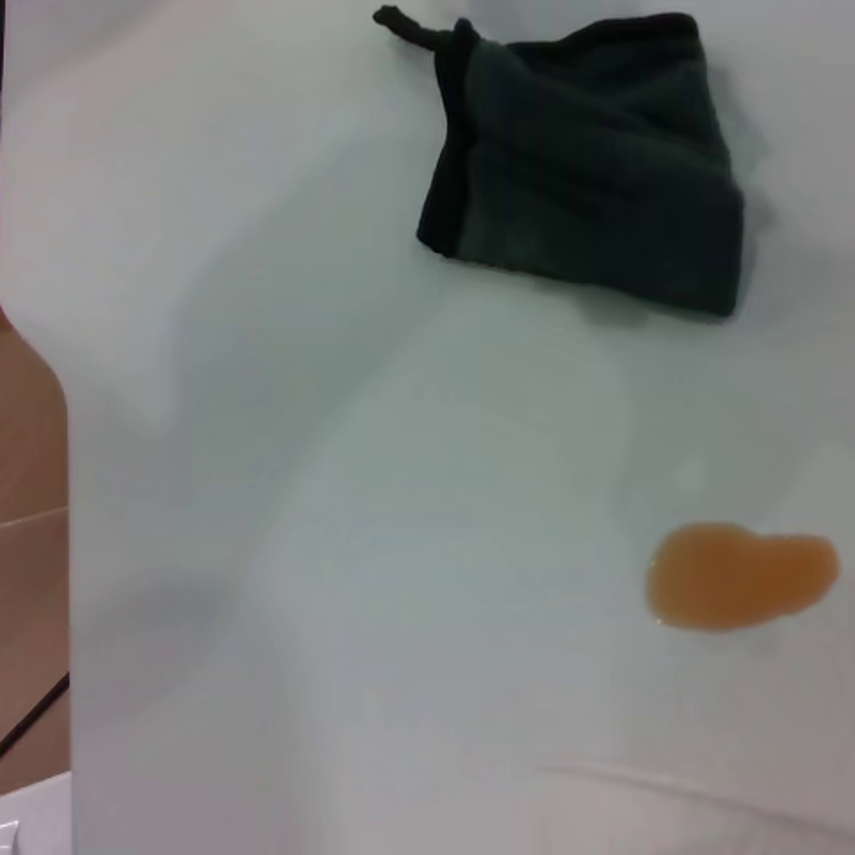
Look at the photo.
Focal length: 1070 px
### Does the stain at (743, 574) stretch wider than 5 centimetres? Reply YES or NO.
NO

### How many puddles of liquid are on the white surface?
There is one puddle.

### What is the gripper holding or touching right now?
No gripper can be seen in the photo, and nothing is visibly being held.

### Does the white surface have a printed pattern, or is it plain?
Plain, with no printed pattern

### In the actual world, the stain at (743, 574) is how far from the rag at (592, 161), in cm?
around 13.5 centimetres

